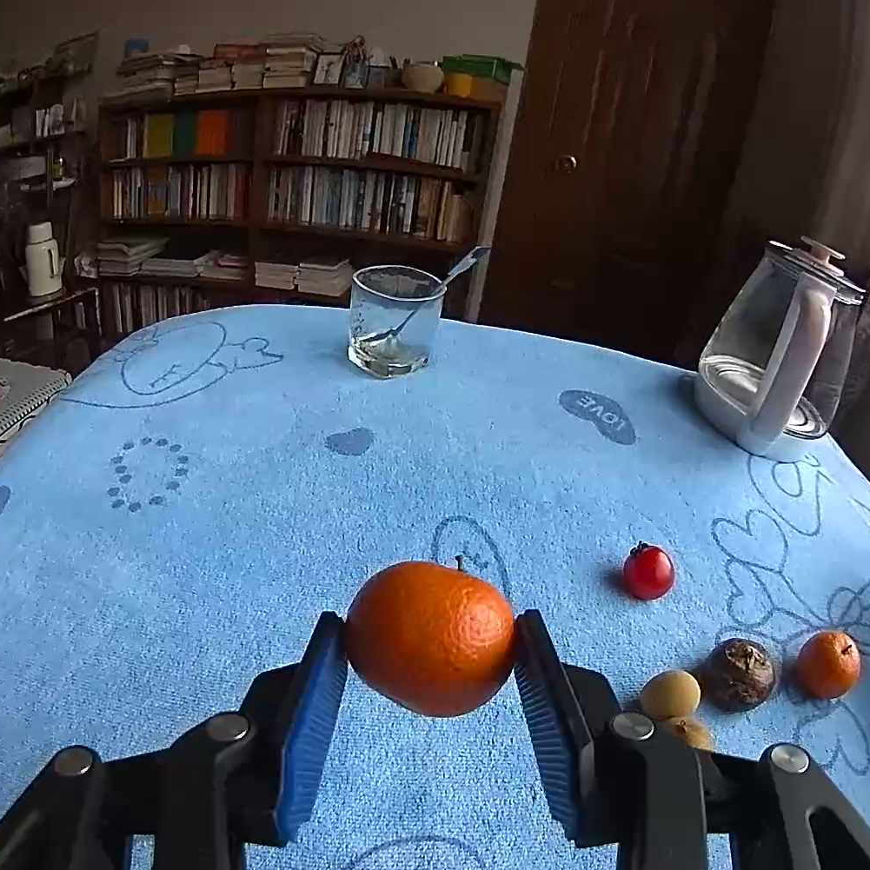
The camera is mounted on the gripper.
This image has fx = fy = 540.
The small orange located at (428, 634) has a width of 36 millimetres.
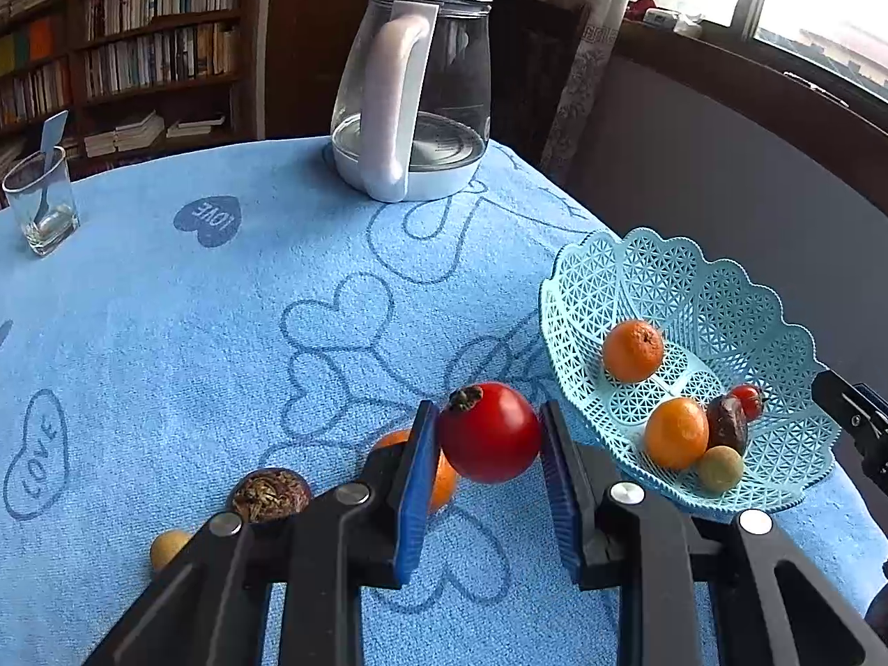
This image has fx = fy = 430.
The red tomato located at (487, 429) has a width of 28 millimetres.
